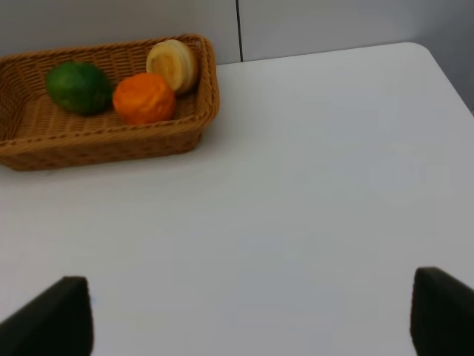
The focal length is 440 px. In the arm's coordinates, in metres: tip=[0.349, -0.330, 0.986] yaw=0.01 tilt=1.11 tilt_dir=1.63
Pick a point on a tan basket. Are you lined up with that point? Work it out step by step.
Tan basket: pixel (25, 141)
Spot straight below the gripper: below the image
Gap right in the image ≈ -0.249 m
Gap up in the image ≈ 0.294 m
Image right, in the arm's axes = (cos(yaw), sin(yaw)) = (cos(0.01), sin(0.01)) = (1.000, 0.010)
Image up, in the arm's axes = (-sin(yaw), cos(yaw)) = (-0.010, 1.000)
Move = gap right * image right + gap up * image up = -0.249 * (1.000, 0.010) + 0.294 * (-0.010, 1.000) = (-0.252, 0.292) m
Target = tip + move = (0.349, -0.330) + (-0.252, 0.292) = (0.097, -0.038) m
Length of the move = sqrt((-0.252)^2 + 0.292^2) = 0.386 m
Lined up (within 0.02 m)? 0.386 >= 0.02, so no
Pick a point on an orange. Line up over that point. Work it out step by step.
Orange: pixel (144, 96)
Spot straight below the gripper: below the image
Gap right in the image ≈ -0.132 m
Gap up in the image ≈ 0.366 m
Image right, in the arm's axes = (cos(yaw), sin(yaw)) = (cos(0.01), sin(0.01)) = (1.000, 0.010)
Image up, in the arm's axes = (-sin(yaw), cos(yaw)) = (-0.010, 1.000)
Move = gap right * image right + gap up * image up = -0.132 * (1.000, 0.010) + 0.366 * (-0.010, 1.000) = (-0.136, 0.365) m
Target = tip + move = (0.349, -0.330) + (-0.136, 0.365) = (0.213, 0.035) m
Length of the move = sqrt((-0.136)^2 + 0.365^2) = 0.390 m
Lined up to begin with (within 0.02 m)? 0.390 >= 0.02, so no
